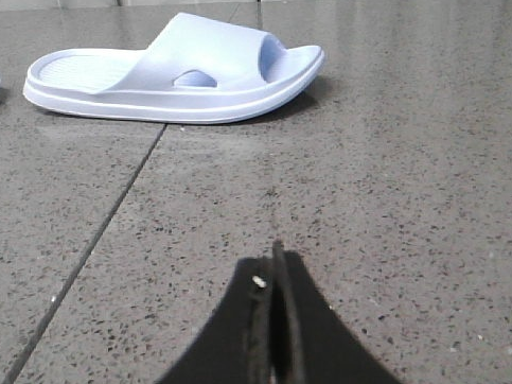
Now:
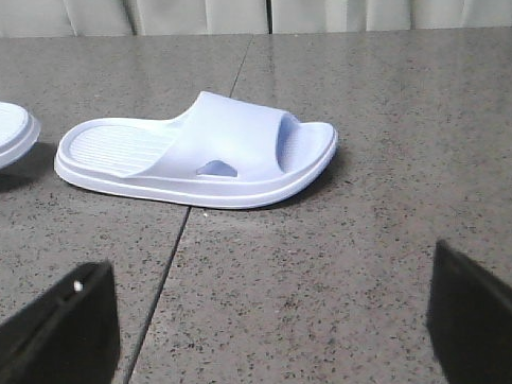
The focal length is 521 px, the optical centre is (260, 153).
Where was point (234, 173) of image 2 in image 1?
[214, 83]
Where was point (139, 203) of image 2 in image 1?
[112, 122]
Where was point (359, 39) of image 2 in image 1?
[349, 3]
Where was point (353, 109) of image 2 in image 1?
[342, 50]
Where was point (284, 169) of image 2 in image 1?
[268, 79]
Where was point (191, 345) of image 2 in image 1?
[159, 229]
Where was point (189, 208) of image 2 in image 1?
[165, 125]
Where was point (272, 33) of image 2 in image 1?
[261, 1]
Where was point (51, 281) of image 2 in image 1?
[9, 184]
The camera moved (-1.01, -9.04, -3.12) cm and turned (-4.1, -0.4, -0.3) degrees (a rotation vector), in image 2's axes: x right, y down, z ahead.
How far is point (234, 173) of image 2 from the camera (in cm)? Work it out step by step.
Same point in image 1: (214, 83)
Lens distortion: small
With the camera's turn undone = (214, 83) rotated by (4.1, 0.4, 0.3) degrees = (218, 44)
Disparity in y = 44 - 173 = -129 px
Pixels from centre = 44 - 153 = -109 px
Depth = (focal length * move down - pixels from centre * move ahead) / disparity = (521 * (-9.04) - (-109) * (-3.12)) / (-129) = (-4709.84 - 340.08) / (-129) = -5049.92 / (-129) = 39.1 cm
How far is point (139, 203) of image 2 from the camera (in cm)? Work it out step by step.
Same point in image 1: (112, 122)
Lens distortion: small
With the camera's turn undone = (112, 122) rotated by (4.1, 0.4, 0.3) degrees = (115, 84)
Disparity in y = 84 - 203 = -119 px
Pixels from centre = 84 - 153 = -69 px
Depth = (focal length * move down - pixels from centre * move ahead) / disparity = (521 * (-9.04) - (-69) * (-3.12)) / (-119) = (-4709.84 - 215.28) / (-119) = -4925.12 / (-119) = 41.4 cm
